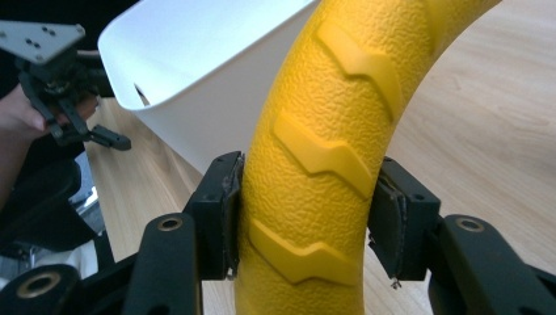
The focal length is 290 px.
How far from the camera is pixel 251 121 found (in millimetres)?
225

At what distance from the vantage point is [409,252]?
7.3 cm

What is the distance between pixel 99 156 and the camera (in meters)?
0.43

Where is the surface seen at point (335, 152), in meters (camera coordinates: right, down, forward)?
(0.014, -0.001, 0.069)

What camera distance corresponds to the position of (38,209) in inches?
16.66

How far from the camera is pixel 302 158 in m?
0.07

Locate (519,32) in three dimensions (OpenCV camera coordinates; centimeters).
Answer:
(25.3, -13.1, 29.5)

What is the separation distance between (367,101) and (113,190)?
1.288ft

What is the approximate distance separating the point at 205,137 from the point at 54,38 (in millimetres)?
220

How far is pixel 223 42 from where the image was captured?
35.5cm

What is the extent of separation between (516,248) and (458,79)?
0.17m

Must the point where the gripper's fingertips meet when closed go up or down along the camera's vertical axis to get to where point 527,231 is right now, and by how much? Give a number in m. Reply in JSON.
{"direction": "down", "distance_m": 0.044}

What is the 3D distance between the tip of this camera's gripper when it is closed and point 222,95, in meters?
0.11

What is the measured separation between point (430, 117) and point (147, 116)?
251 mm

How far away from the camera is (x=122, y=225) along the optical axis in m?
0.34

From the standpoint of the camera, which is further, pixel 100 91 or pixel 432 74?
pixel 100 91

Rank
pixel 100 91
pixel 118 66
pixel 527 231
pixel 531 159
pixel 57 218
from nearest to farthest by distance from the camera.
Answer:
pixel 527 231 < pixel 531 159 < pixel 118 66 < pixel 100 91 < pixel 57 218

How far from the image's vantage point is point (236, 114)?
21.3 cm

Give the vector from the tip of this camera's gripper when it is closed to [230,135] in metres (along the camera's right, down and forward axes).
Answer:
(-0.046, -0.026, 0.111)

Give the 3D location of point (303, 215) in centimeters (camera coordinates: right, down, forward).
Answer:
(0.7, 1.5, 7.2)

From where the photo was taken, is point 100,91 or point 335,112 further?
point 100,91

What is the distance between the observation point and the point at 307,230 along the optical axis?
72mm

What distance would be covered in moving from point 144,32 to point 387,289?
0.33 metres

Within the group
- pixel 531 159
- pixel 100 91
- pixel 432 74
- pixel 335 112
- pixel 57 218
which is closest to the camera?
pixel 335 112

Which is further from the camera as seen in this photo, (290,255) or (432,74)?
(432,74)

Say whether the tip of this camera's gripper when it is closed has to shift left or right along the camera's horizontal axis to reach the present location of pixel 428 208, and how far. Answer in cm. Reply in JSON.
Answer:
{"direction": "right", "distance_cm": 2.9}

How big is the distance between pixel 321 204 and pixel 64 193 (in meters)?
0.50
